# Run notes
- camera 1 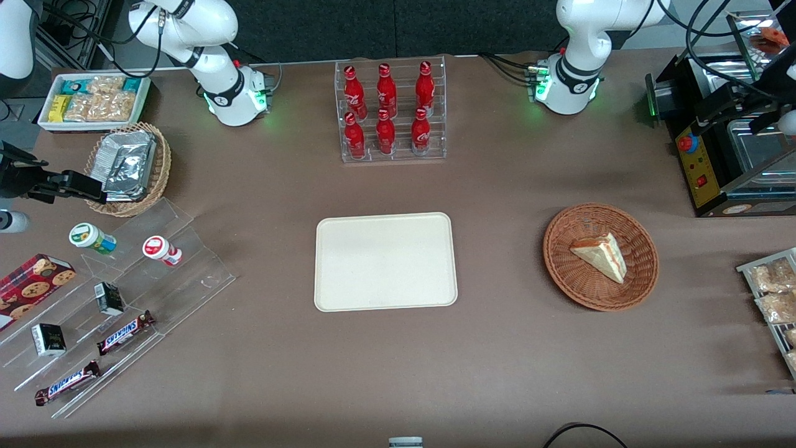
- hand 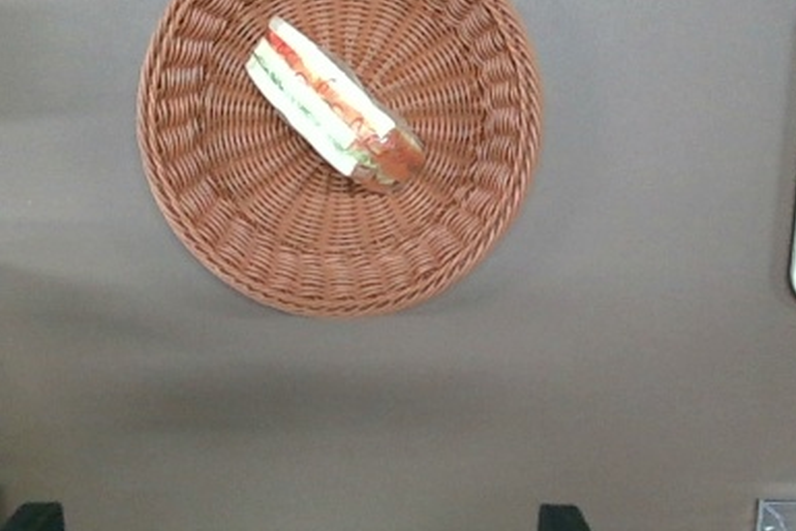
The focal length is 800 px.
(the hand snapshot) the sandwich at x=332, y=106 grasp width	5 cm
